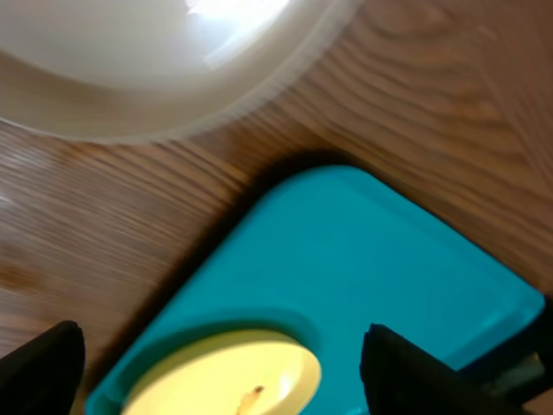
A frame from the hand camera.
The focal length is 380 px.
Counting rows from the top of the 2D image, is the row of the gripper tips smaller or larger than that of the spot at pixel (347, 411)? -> Smaller.
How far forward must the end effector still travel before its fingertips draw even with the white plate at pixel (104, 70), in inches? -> 4
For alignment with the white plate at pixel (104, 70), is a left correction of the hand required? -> Yep.
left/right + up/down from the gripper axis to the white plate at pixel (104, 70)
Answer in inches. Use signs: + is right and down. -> (-2, -2)
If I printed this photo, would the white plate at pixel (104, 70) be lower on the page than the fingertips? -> Nope.
